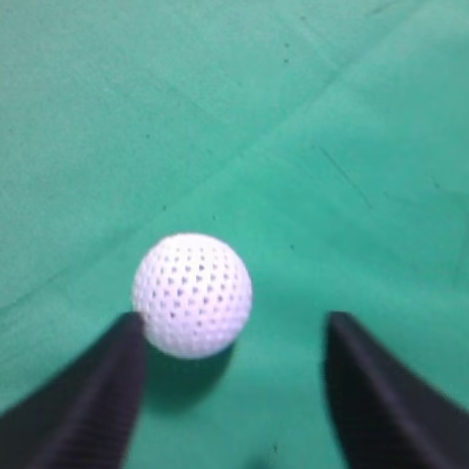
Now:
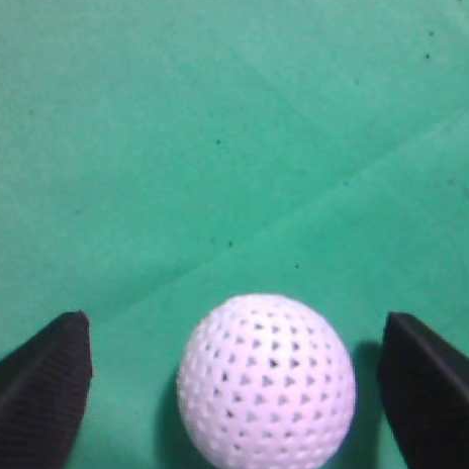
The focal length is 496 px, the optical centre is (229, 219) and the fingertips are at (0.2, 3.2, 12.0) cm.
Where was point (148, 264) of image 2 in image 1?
[106, 229]
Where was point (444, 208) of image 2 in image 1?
[311, 166]
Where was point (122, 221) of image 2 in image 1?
[84, 200]
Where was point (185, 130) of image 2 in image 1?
[123, 131]
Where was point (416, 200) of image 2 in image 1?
[291, 162]
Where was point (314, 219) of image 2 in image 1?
[222, 184]
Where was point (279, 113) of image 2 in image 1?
[188, 111]
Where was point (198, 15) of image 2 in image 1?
[122, 49]
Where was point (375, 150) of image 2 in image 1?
[259, 130]
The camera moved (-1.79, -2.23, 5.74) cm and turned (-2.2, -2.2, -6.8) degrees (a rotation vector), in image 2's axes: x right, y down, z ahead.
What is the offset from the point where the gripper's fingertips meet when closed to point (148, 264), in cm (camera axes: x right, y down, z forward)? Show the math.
Same point in image 1: (106, 229)
Lens distortion: small
Without the rotation = (106, 229) rotated by (2.2, 2.2, 6.8) degrees = (127, 197)
Parallax in y = 197 − 264 = -67 px
Pixels from centre = 197 − 219 = -22 px
Depth = (focal length × move down − pixels from centre × move ahead) / parallax = (496 × (-2.23) − (-22) × 5.74) / (-67) = (-1106.08 − (-126.28)) / (-67) = -979.8 / (-67) = 14.6 cm
Right of the camera = (x − centre x) × depth / focal length = (148 − 229) × 14.6 / 496 = -2.4 cm
Down from the camera = (y − centre y) × depth / focal length = (264 − 219) × 14.6 / 496 = 1.3 cm
Offset = (right, down, depth) − fingertips = (-2.4, 1.3, 14.6) − (0.2, 3.2, 12.0) = (-2.6, -1.9, 2.6) cm
Between the fingers? no
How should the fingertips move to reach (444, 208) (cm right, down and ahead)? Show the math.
Same point in image 1: (311, 166)
Lens distortion: small
Without the rotation = (311, 166) rotated by (2.2, 2.2, 6.8) degrees = (338, 158)
Parallax in x = 338 − 444 = -106 px
Pixels from centre = 338 − 229 = 109 px
Depth = (focal length × move right − pixels from centre × move ahead) / parallax = (496 × (-1.79) − 109 × 5.74) / (-106) = (-887.84 − 625.66) / (-106) = -1513.5 / (-106) = 14.3 cm
Right of the camera = (x − centre x) × depth / focal length = (444 − 229) × 14.3 / 496 = 6.2 cm
Down from the camera = (y − centre y) × depth / focal length = (208 − 219) × 14.3 / 496 = -0.3 cm
Offset = (right, down, depth) − fingertips = (6.2, -0.3, 14.3) − (0.2, 3.2, 12.0) = (6.0, -3.5, 2.3) cm
Between the fingers? no
